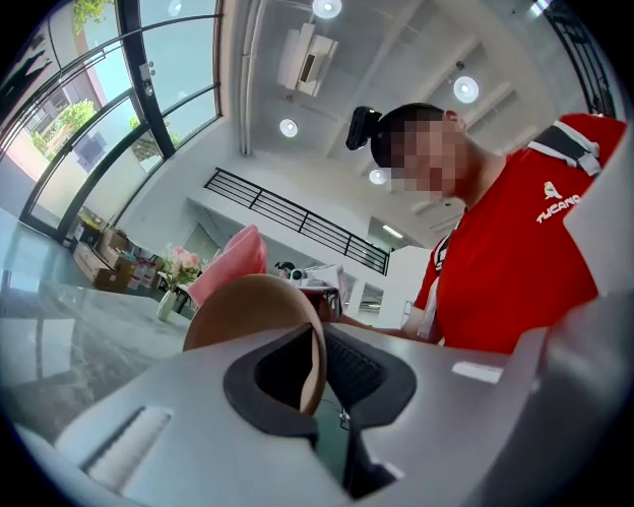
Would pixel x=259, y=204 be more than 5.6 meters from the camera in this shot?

Nope.

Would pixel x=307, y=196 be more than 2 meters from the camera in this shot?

Yep.

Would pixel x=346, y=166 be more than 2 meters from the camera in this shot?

Yep.

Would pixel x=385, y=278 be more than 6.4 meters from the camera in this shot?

Nope.

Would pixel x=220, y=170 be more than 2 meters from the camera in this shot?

Yep.

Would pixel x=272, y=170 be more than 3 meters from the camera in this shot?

Yep.

